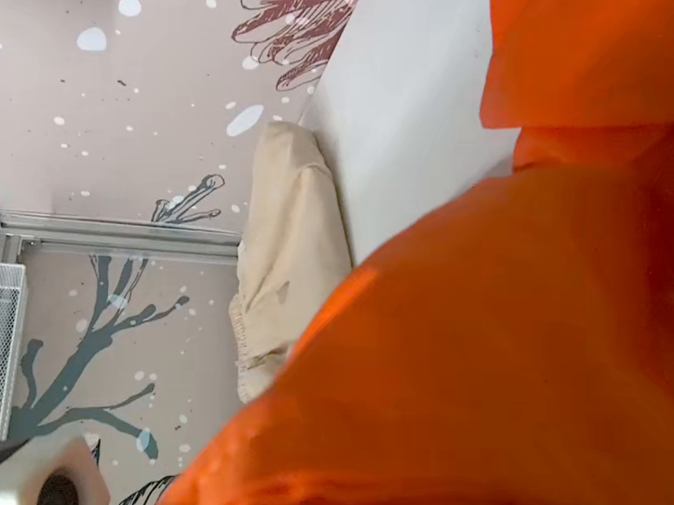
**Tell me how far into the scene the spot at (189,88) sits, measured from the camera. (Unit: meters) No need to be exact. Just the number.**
0.63

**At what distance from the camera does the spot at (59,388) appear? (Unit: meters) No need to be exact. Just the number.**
0.73

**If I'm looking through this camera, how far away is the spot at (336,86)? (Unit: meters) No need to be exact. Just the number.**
0.54

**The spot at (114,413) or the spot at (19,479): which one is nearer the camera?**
spot at (19,479)

